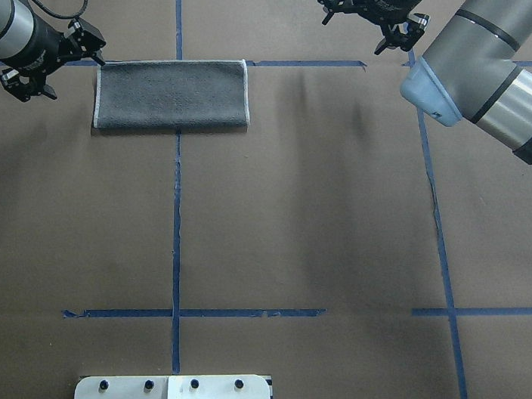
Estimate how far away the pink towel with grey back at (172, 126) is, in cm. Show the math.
Opposite edges: (96, 128), (249, 123)
Real size ~ 24.7 cm
Size in the image = sqrt((249 - 96)**2 + (128 - 123)**2) = 153 px
Focal length ~ 530 px
Distance from the camera = focal length * real size / size in the image = 530 * 24.7 / 153 = 85.6 cm
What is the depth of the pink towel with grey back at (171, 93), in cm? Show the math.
Opposite edges: (94, 93), (248, 93)
Real size ~ 25.1 cm
Size in the image = 248 - 94 = 154 px
Distance from the camera = focal length * real size / size in the image = 530 * 25.1 / 154 = 86.4 cm
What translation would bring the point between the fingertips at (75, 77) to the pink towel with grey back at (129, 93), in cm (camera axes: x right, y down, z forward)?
7.7, 2.1, 5.3
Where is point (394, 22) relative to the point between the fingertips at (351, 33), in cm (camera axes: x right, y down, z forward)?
3.3, -0.1, -8.6
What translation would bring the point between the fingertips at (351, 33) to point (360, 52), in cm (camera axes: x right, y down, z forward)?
4.2, 1.7, 8.6
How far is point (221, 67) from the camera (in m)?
0.888
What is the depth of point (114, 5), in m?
0.936
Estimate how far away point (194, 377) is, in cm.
71.7
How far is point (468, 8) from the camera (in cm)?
56.3
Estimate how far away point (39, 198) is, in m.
0.816
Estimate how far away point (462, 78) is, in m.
0.557
